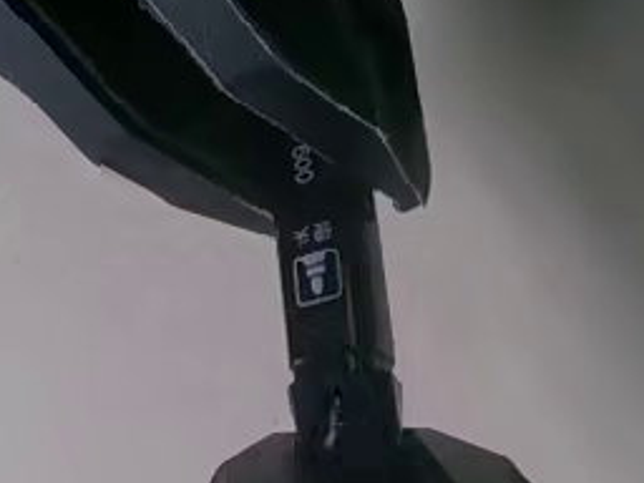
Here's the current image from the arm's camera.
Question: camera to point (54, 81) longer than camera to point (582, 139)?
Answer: No

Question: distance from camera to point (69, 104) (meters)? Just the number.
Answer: 0.093

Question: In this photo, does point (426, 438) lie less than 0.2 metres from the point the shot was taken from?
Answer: Yes

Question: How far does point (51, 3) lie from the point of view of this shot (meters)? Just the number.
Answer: 0.088

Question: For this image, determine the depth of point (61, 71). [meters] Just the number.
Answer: 0.090

